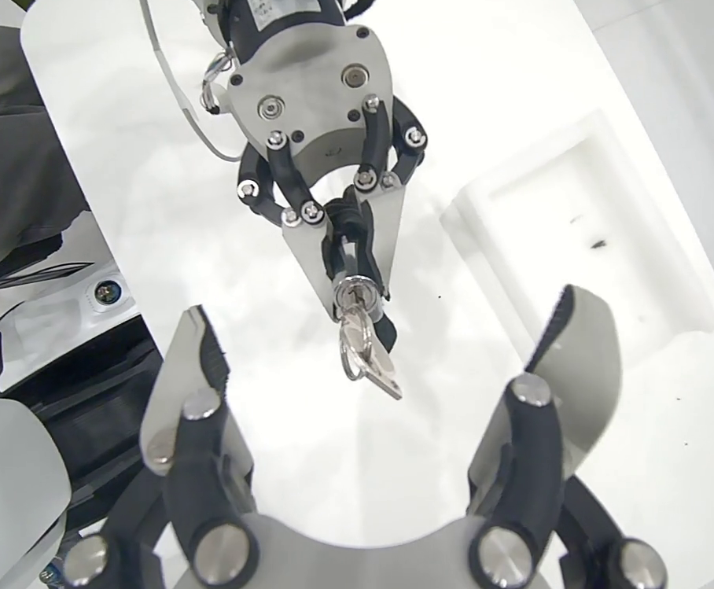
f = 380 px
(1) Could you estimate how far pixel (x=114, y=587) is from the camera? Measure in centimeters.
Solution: 6.5 centimeters
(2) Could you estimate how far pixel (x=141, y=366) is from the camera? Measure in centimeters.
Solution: 75.6 centimeters
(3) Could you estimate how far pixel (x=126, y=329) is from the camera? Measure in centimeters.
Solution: 72.0 centimeters
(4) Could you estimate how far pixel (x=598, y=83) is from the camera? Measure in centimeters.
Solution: 39.5 centimeters
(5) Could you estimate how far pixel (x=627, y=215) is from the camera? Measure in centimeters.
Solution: 36.4 centimeters
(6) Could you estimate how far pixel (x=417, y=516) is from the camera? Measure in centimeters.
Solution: 40.9 centimeters
